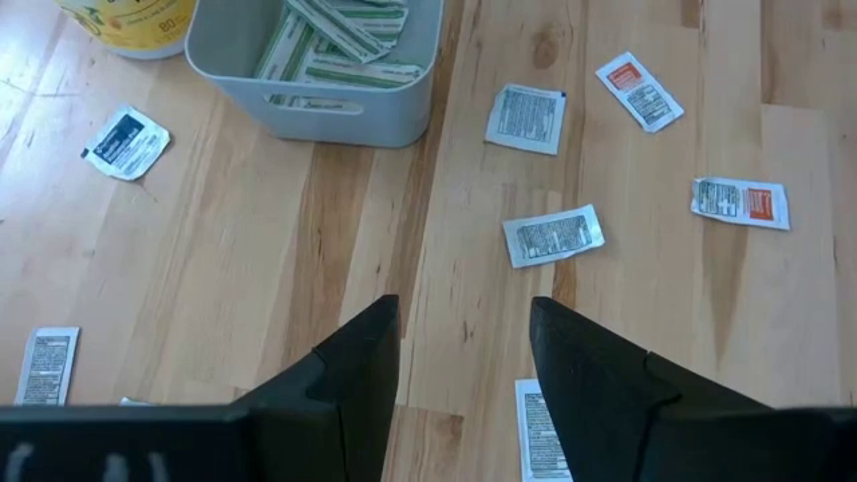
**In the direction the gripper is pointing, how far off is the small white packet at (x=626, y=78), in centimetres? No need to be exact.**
About 24 cm

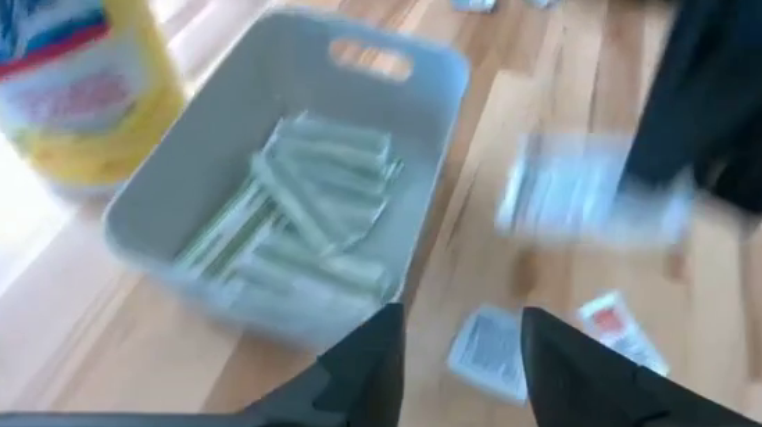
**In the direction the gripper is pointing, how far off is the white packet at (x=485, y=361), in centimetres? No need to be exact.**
About 14 cm

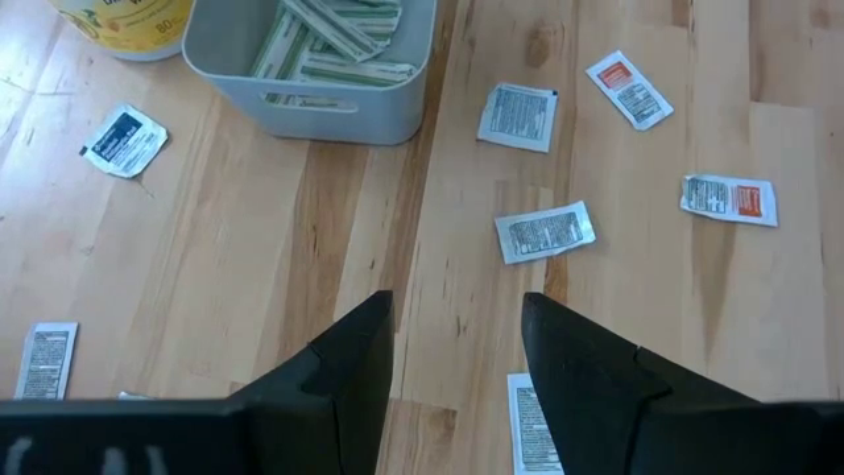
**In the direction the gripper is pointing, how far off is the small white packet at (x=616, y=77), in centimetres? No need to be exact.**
About 24 cm

